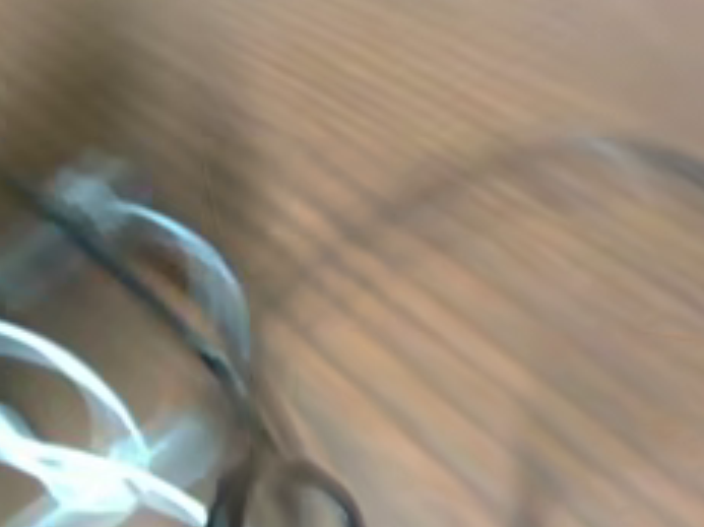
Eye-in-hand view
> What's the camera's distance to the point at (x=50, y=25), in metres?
About 0.42 m from the camera.
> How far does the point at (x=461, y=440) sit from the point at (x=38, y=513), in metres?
Around 0.14 m.
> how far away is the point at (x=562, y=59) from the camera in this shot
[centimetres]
I'd estimate 32 cm.
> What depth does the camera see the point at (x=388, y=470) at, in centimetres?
29 cm, roughly.
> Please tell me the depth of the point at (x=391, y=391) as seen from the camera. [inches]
It's 12 in away.
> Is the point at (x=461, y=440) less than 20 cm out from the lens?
No.
